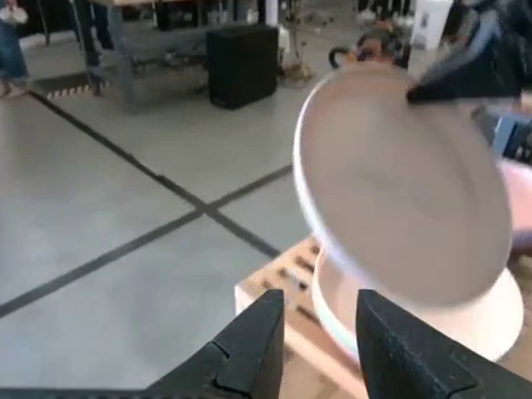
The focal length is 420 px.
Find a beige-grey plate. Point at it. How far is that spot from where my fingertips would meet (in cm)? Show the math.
Where the fingertips would meet: at (325, 308), depth ≈ 11.0 cm
Beige-grey plate: at (403, 198), depth ≈ 32.0 cm
Forward = object depth − fingertip depth = 32.0 − 11.0 = 21.0 cm
Right of the fingertips ≈ 7.9 cm
Down from the fingertips ≈ -4.8 cm
Total distance = √(forward² + right² + down²) = √(21.0² + 7.9² + (-4.8)²) = 22.9 cm
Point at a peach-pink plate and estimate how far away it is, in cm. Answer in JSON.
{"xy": [480, 323], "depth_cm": 39.4}
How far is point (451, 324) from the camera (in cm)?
39.3
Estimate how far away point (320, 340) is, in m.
0.376
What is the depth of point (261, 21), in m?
4.077
